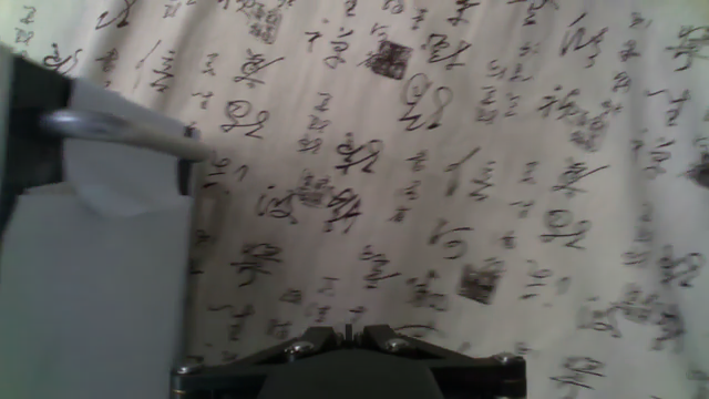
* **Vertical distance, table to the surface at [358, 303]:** 0.0cm
